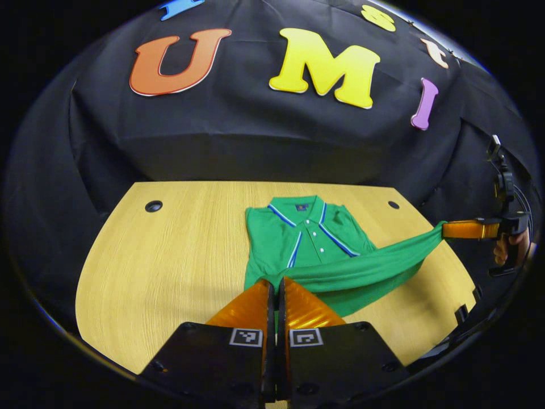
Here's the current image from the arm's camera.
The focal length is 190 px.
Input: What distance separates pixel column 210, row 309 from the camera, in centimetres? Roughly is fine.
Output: 23
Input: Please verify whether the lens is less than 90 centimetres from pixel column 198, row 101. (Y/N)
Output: Y
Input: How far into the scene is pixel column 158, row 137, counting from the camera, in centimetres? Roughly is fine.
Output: 41
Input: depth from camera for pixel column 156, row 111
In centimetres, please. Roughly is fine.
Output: 36
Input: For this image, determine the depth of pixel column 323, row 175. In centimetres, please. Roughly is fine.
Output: 61
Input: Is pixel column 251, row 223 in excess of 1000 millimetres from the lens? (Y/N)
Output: N
